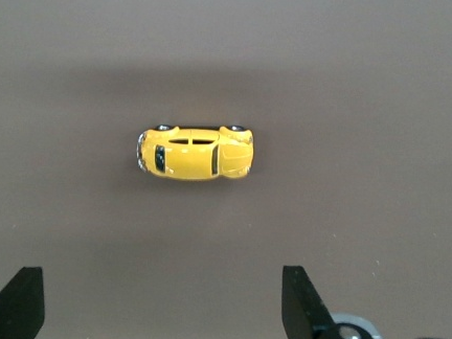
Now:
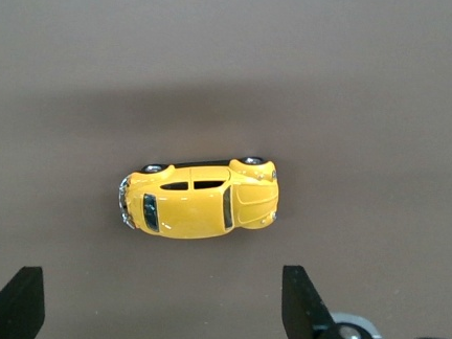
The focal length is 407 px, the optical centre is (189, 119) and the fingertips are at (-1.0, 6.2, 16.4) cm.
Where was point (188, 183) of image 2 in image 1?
[188, 140]
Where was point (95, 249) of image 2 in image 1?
[114, 184]
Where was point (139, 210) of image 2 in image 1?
[151, 157]
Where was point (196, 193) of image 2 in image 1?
[193, 147]
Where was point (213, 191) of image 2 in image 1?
[206, 147]
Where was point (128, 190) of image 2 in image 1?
[144, 142]
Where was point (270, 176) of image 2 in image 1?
[247, 140]
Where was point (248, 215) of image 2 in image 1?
[229, 166]
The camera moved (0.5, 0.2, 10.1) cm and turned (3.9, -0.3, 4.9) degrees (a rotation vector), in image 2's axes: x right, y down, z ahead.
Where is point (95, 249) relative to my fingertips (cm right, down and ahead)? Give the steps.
In image 1: (114, 184)
Lens distortion: small
Without the rotation = (114, 184) rotated by (-3.9, 0.3, -4.9) degrees = (122, 219)
Parallax in y = 219 - 249 = -30 px
Pixels from centre = 219 - 119 = 100 px
Depth = (focal length * move down - pixels from centre * move ahead) / parallax = (407 * 0.2 - 100 * 10.1) / (-30) = (81.4 - 1010) / (-30) = -928.6 / (-30) = 31.0 cm
Right of the camera = (x - centre x) * depth / focal length = (95 - 189) * 31.0 / 407 = -7.2 cm
Down from the camera = (y - centre y) * depth / focal length = (249 - 119) * 31.0 / 407 = 9.9 cm
Offset = (right, down, depth) - fingertips = (-7.2, 9.9, 31.0) - (-1.0, 6.2, 16.4) = (-6.2, 3.7, 14.6) cm
Between the fingers? no
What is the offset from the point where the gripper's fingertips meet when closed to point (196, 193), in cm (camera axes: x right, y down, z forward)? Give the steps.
In image 1: (193, 147)
Lens distortion: small
Without the rotation = (193, 147) rotated by (-3.9, 0.3, -4.9) degrees = (199, 174)
Parallax in y = 174 - 193 = -19 px
Pixels from centre = 174 - 119 = 55 px
Depth = (focal length * move down - pixels from centre * move ahead) / parallax = (407 * 0.2 - 55 * 10.1) / (-19) = (81.4 - 555.5) / (-19) = -474.1 / (-19) = 25.0 cm
Right of the camera = (x - centre x) * depth / focal length = (196 - 189) * 25.0 / 407 = 0.4 cm
Down from the camera = (y - centre y) * depth / focal length = (193 - 119) * 25.0 / 407 = 4.5 cm
Offset = (right, down, depth) - fingertips = (0.4, 4.5, 25.0) - (-1.0, 6.2, 16.4) = (1.4, -1.7, 8.6) cm
Between the fingers? no
